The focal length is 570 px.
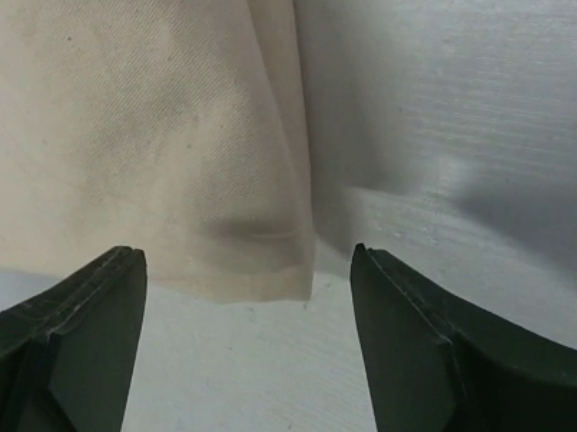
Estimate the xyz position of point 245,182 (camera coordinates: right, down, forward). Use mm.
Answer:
(-12, -9, 155)

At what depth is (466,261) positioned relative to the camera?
0.165m

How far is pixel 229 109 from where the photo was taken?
147mm

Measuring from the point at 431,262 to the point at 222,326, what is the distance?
123mm

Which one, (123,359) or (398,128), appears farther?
(398,128)

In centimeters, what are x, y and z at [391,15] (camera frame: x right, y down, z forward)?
(2.8, -5.5, 15.2)

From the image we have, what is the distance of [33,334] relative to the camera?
0.273 feet

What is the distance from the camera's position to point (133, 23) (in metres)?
0.143

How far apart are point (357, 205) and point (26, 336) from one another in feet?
0.398

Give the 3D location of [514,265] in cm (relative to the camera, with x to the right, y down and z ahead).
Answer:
(6.0, 1.3, 15.6)

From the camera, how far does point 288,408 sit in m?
0.251

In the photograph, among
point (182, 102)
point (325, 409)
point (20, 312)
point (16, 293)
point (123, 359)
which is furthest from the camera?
point (16, 293)

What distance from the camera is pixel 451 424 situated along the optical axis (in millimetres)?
82

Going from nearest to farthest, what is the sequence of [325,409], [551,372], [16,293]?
1. [551,372]
2. [325,409]
3. [16,293]

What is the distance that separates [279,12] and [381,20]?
3.3cm

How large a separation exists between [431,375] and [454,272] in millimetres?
84

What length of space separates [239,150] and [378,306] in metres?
0.056

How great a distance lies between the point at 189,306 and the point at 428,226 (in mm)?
147

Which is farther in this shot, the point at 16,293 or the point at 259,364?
the point at 16,293

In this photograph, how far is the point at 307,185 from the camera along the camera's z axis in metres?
0.181

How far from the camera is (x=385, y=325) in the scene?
0.119 metres

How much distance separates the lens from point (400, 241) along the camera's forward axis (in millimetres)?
178
